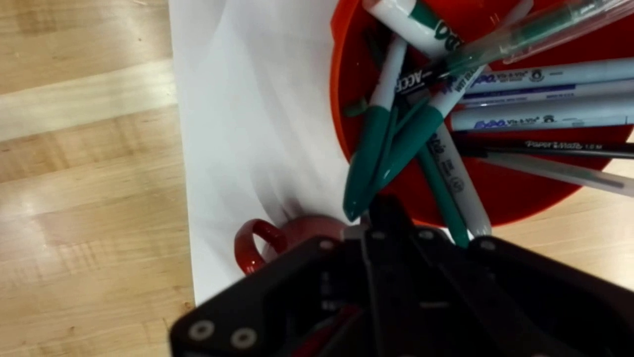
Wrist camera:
1. Tell me how far into the scene point column 438, row 140 sits, measured from the camera. [cm] Roughly is fine.
17
2. Determine whether point column 313, row 156 or point column 431, row 64 is closer to the camera.
point column 431, row 64
3. Point column 172, row 234 or point column 154, row 66: which one is farther away from the camera?
point column 172, row 234
